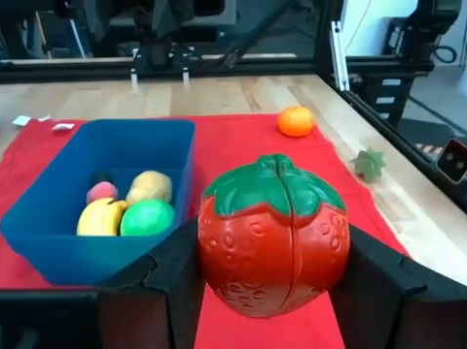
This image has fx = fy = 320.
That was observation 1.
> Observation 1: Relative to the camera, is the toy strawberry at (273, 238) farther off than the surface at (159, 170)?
Nope
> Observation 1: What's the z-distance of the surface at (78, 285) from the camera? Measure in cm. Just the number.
25.5
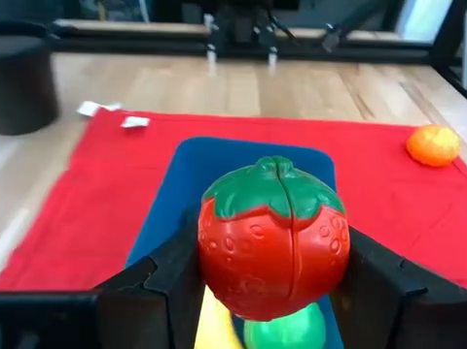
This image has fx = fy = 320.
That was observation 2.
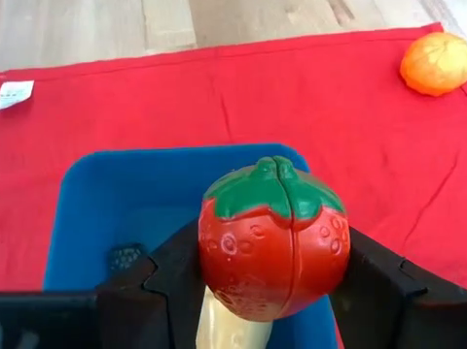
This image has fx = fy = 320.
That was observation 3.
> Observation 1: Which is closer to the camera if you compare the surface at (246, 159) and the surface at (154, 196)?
surface at (154, 196)
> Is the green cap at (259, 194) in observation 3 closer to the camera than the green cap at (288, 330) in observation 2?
Yep
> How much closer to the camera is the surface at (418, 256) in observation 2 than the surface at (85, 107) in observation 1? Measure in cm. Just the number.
29.8
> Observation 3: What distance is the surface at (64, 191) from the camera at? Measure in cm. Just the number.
15.6
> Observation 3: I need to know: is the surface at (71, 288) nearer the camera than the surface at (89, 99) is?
Yep
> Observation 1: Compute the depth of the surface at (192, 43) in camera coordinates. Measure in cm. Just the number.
94.5
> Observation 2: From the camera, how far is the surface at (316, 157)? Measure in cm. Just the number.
26.1
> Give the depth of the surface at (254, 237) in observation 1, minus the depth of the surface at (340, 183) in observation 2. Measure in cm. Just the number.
-25.1
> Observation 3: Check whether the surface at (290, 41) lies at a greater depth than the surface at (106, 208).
Yep
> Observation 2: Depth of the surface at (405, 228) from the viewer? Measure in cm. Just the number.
28.4
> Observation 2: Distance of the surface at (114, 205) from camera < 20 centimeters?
Nope
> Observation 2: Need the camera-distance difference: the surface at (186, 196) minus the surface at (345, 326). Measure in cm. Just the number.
19.1
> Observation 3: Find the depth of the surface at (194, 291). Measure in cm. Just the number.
8.0
